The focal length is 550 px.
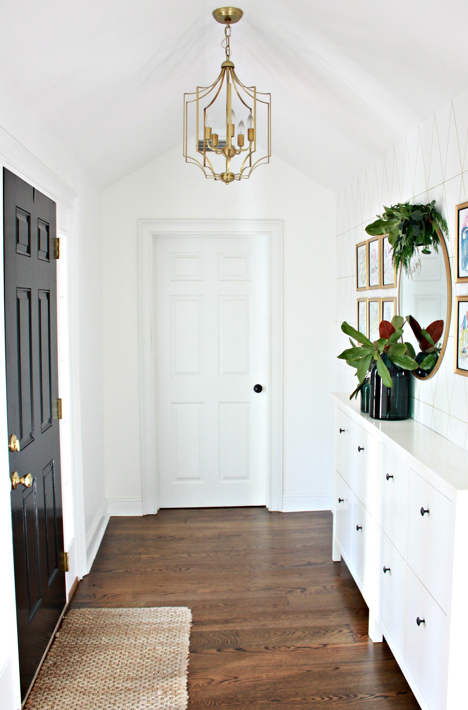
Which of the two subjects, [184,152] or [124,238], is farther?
[124,238]

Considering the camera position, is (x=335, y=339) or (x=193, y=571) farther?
(x=335, y=339)

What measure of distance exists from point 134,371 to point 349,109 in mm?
2244

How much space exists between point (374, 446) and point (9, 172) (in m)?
1.85

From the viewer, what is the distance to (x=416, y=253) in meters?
2.43

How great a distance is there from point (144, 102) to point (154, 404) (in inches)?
80.4

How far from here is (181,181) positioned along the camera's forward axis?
12.7 ft

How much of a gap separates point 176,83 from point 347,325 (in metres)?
1.49

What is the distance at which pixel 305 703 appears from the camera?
6.88 feet

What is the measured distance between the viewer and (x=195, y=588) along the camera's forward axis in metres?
2.96

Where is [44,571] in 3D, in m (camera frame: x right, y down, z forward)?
(-0.83, 0.95, 2.41)

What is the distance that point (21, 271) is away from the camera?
2.17m

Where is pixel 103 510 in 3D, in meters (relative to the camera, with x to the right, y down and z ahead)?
(-0.92, 1.09, 3.86)

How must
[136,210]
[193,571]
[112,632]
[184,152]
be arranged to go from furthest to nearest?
1. [136,210]
2. [193,571]
3. [112,632]
4. [184,152]

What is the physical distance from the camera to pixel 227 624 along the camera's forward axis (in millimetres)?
2622

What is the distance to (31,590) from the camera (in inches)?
87.4

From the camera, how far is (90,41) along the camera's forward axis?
195cm

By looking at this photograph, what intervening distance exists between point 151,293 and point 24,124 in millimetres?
1849

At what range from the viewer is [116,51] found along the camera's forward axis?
2.11m

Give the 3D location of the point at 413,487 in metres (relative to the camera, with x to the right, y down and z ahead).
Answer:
(0.65, 0.48, 1.97)

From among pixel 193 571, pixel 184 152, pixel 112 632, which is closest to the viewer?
pixel 184 152

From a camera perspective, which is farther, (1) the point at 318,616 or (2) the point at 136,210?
(2) the point at 136,210

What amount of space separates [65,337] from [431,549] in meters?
2.07
